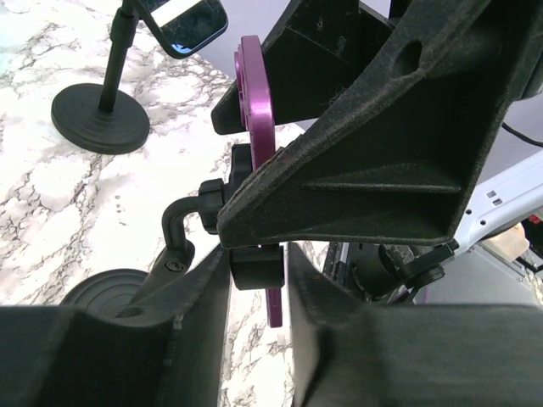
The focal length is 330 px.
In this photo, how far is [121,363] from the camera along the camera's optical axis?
47 mm

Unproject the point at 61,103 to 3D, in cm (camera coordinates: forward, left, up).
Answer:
(39.3, 25.4, 12.4)

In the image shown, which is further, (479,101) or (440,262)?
(440,262)

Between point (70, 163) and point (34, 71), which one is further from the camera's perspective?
point (34, 71)

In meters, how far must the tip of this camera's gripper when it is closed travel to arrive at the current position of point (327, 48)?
0.100

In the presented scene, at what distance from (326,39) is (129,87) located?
420mm

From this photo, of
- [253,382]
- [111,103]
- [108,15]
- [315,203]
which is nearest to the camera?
[315,203]

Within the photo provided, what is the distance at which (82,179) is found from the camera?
1.197 feet

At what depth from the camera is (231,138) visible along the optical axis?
1.761 ft

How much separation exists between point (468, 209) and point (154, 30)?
0.364 m

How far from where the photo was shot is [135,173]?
0.405 metres

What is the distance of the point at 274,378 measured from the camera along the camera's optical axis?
347 mm

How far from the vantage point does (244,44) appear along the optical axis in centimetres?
13.1

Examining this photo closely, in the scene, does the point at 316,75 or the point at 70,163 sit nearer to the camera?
the point at 316,75

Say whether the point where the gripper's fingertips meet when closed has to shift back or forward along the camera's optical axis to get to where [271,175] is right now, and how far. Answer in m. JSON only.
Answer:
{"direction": "back", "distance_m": 0.046}

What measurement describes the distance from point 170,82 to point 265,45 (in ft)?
1.443

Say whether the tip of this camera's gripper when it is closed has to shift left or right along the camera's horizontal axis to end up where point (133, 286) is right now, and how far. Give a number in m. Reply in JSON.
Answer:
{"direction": "left", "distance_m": 0.126}

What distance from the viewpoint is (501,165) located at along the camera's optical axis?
624 mm

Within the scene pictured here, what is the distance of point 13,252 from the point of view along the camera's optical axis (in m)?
0.292

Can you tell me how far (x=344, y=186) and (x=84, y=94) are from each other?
42.7 centimetres

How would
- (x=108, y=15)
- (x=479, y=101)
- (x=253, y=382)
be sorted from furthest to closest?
1. (x=108, y=15)
2. (x=253, y=382)
3. (x=479, y=101)

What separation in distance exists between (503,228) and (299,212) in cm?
36.7

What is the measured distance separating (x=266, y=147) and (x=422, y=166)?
50mm

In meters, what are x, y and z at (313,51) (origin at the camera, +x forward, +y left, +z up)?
(0.157, -0.019, 0.074)

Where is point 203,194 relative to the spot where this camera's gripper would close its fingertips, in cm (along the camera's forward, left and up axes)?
(2.0, 2.9, 2.5)

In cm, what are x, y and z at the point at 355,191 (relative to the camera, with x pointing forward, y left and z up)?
(11.1, -2.7, 0.5)

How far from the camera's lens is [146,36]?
0.581 m
